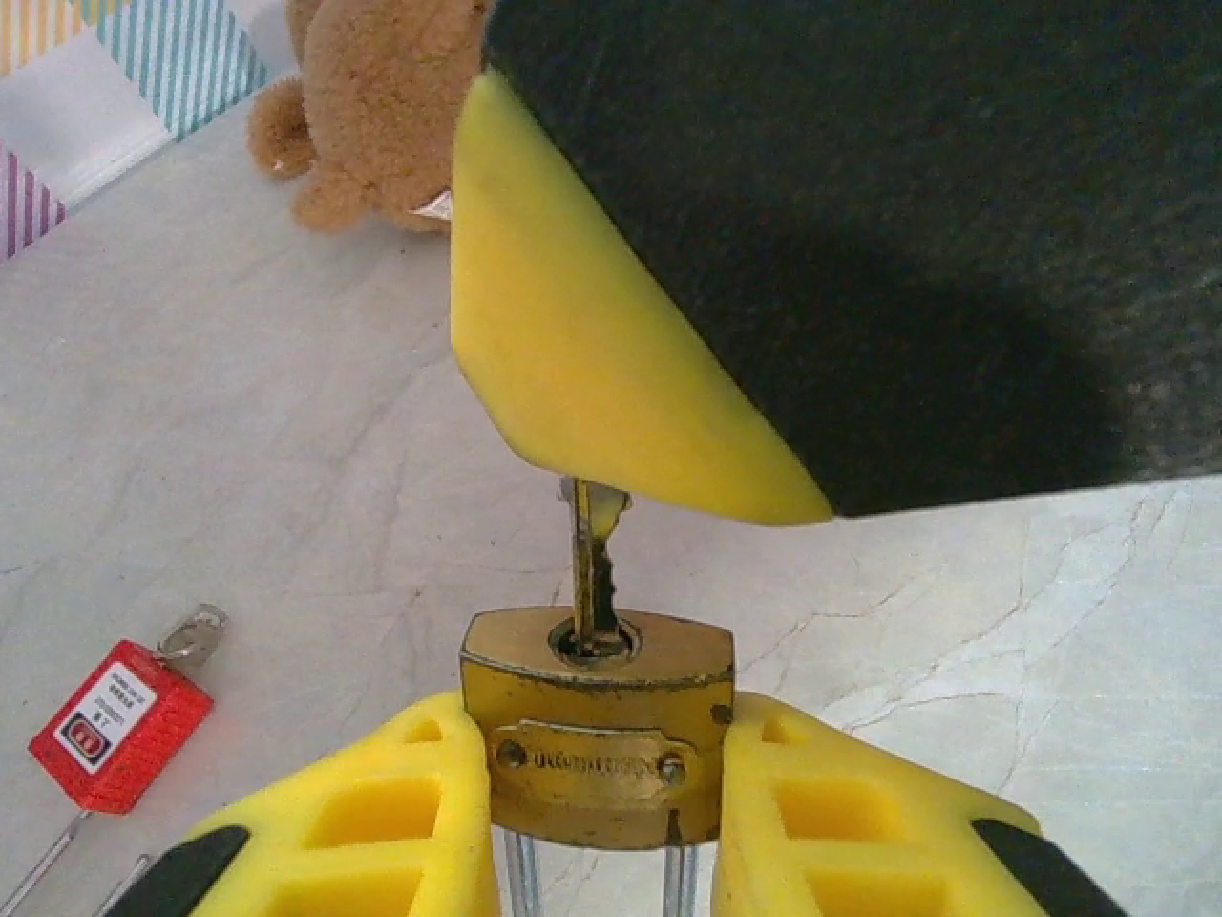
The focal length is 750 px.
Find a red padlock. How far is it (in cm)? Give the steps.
Position in the image: (121, 726)
Endpoints: (76, 692), (163, 769)
Size in pixels = sqrt((163 - 76)^2 + (769 - 692)^2) = 116 px
Physical size ≈ 4.2 cm
Distance from the camera = focal length * physical size / size in pixels = 750 * 4.2 / 116 = 27.2 cm
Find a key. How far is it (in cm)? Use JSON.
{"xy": [594, 562], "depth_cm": 8.3}
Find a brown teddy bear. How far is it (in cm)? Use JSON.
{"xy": [373, 106], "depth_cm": 32.7}
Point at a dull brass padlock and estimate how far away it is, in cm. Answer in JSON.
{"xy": [596, 734], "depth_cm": 7.8}
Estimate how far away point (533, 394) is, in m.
0.062
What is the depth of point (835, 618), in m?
0.243
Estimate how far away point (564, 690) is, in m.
0.079
